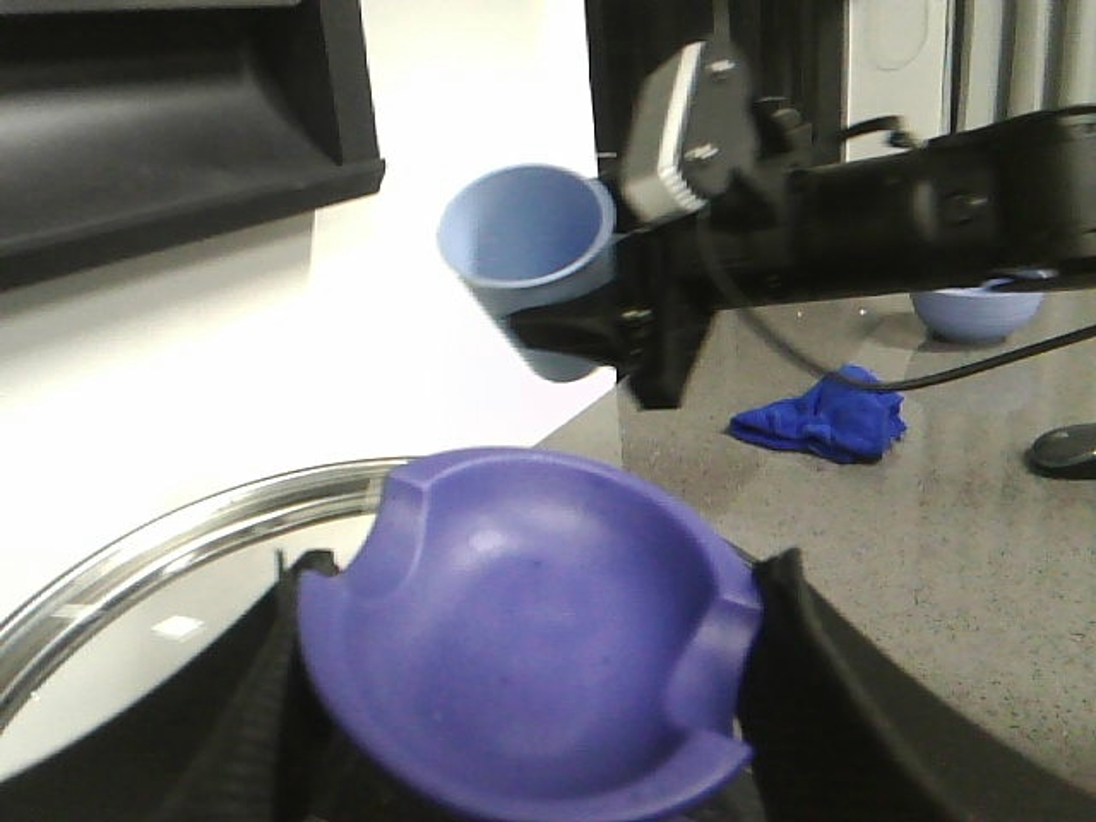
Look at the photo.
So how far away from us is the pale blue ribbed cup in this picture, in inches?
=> About 16.8 in.
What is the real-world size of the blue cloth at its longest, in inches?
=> About 5.0 in.
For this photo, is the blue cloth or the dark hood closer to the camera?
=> The dark hood.
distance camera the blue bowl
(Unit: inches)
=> About 37.7 in.
